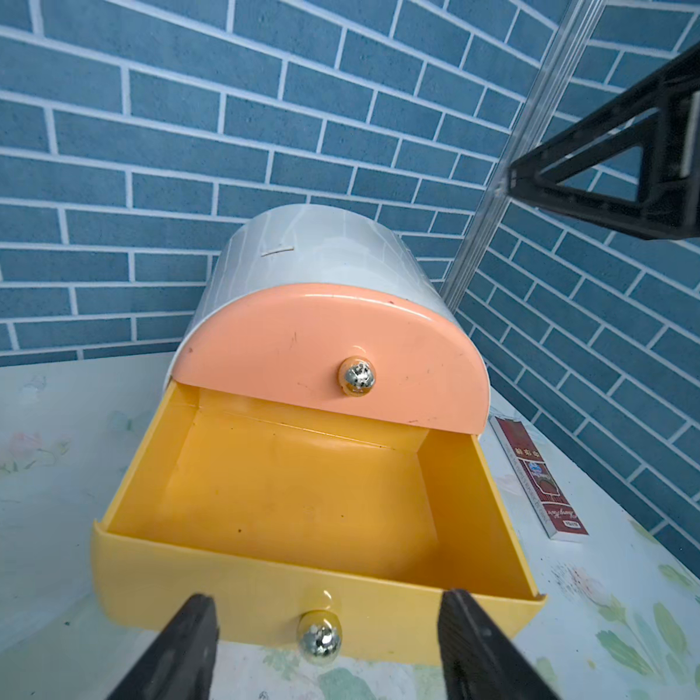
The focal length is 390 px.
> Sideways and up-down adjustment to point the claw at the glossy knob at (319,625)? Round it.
Left by 0 cm, down by 10 cm.
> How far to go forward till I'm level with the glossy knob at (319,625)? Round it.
6 cm.
